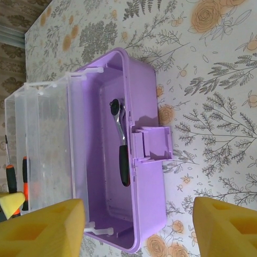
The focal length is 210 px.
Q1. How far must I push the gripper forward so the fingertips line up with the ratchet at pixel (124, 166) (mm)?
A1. About 215 mm.

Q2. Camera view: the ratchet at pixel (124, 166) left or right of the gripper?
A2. Left.

